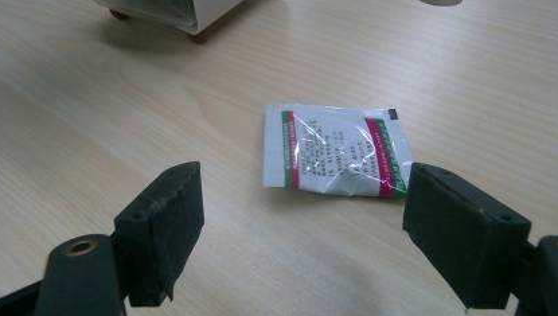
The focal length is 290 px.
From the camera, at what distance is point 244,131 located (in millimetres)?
182

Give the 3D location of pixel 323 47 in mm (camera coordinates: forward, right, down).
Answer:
(240, 36, -90)

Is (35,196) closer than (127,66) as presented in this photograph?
Yes

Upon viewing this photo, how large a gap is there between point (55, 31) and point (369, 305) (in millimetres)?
325

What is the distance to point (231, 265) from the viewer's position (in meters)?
0.131

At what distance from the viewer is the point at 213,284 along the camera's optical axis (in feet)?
0.412

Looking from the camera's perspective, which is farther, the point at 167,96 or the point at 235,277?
the point at 167,96

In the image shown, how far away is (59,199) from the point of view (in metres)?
0.151

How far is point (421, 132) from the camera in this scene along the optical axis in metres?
0.182

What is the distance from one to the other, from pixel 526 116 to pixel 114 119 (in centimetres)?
26.8

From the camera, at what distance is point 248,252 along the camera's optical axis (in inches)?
5.29

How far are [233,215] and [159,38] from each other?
185 mm

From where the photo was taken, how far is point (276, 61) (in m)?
0.227

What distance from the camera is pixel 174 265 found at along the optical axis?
7.4cm

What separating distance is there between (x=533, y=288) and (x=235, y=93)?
18.1cm

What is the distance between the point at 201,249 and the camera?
13.5 centimetres

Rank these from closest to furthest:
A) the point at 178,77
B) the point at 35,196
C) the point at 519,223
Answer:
the point at 519,223 → the point at 35,196 → the point at 178,77

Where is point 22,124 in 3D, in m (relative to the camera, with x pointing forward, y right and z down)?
(0.186, -0.167, -0.022)

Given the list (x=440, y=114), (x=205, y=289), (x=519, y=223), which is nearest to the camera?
(x=519, y=223)

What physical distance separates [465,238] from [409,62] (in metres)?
0.191

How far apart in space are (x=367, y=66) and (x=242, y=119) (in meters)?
0.107

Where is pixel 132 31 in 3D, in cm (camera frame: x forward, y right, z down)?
(25.6, -13.0, -11.2)

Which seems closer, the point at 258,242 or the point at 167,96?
the point at 258,242
